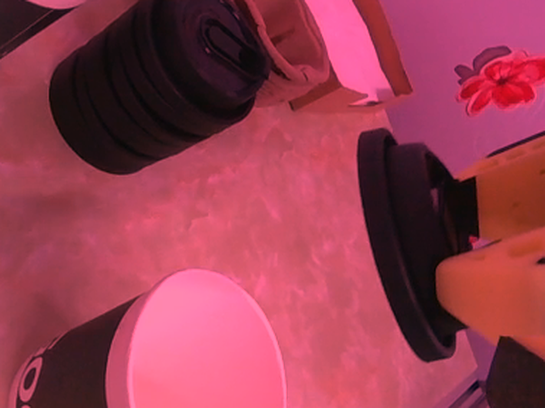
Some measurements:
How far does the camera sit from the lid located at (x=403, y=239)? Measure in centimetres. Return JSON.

{"answer_cm": 19.3}

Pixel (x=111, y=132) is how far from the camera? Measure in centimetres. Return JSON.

{"answer_cm": 32.2}

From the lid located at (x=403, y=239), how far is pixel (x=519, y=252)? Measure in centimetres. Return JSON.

{"answer_cm": 3.4}

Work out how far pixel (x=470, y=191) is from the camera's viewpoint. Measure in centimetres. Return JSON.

{"answer_cm": 25.4}

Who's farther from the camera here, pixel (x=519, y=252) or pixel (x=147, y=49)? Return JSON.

{"answer": "pixel (x=147, y=49)"}

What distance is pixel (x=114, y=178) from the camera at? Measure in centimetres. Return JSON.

{"answer_cm": 36.0}

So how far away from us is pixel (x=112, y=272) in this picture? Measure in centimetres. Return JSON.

{"answer_cm": 33.8}

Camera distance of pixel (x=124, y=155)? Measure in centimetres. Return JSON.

{"answer_cm": 33.7}

